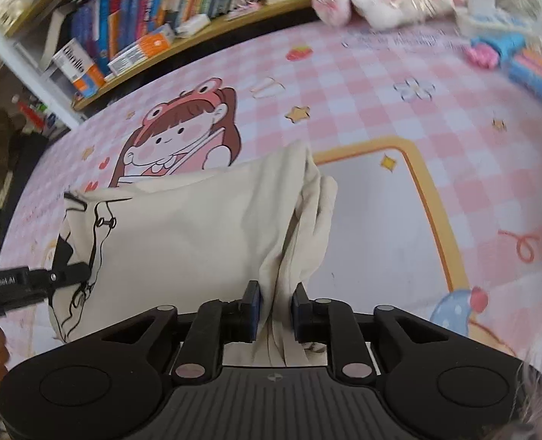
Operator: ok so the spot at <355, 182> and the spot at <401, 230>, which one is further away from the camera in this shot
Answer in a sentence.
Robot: Of the spot at <355, 182> and the spot at <401, 230>, the one sitting further away is the spot at <355, 182>.
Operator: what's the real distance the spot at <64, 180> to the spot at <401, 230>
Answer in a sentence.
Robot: The real-world distance between the spot at <64, 180> and the spot at <401, 230> is approximately 54.1 centimeters.
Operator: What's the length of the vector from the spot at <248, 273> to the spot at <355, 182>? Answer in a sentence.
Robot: As the crow flies, the spot at <248, 273> to the spot at <355, 182> is 11.5 centimeters.
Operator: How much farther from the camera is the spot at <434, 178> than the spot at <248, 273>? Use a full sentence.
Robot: The depth of the spot at <434, 178> minus the depth of the spot at <248, 273> comes out to 3.9 centimeters.
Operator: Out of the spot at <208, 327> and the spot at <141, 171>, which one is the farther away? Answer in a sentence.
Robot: From the camera's viewpoint, the farther of the spot at <208, 327> and the spot at <141, 171> is the spot at <141, 171>.
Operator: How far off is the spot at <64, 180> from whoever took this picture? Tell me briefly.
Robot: The depth of the spot at <64, 180> is 42.4 centimeters.
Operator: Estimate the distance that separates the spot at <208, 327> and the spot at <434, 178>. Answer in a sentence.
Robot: As the crow flies, the spot at <208, 327> to the spot at <434, 178> is 19.2 centimeters.
